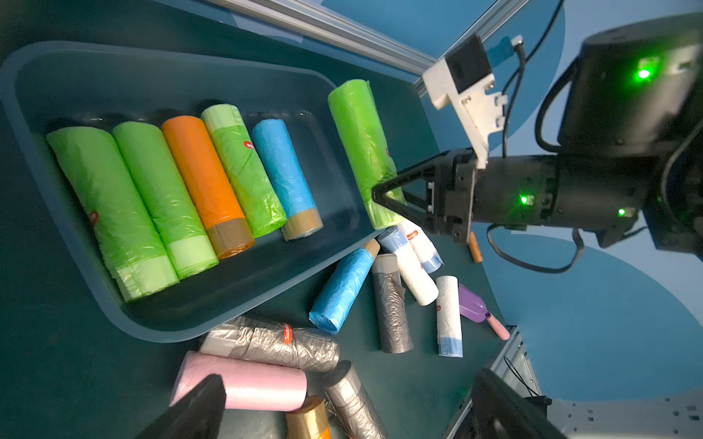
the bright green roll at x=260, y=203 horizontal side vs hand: left
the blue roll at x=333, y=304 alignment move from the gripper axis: left 0.018m / down 0.132m
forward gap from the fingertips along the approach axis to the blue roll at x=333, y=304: 0.186m
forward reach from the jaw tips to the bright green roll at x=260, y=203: 0.201m
